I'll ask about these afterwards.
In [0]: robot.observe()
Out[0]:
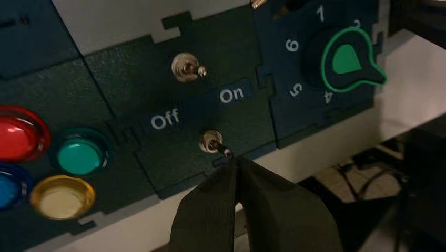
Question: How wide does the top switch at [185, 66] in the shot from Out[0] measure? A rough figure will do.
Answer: 17 mm

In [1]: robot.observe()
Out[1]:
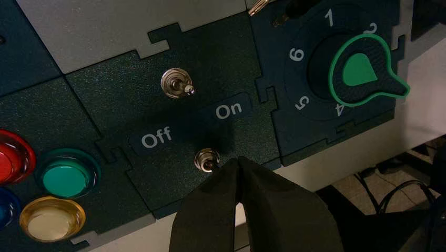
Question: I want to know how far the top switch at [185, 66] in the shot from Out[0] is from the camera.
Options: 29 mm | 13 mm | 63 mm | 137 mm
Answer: 137 mm

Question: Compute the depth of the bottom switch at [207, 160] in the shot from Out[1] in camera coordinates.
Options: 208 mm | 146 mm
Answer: 146 mm

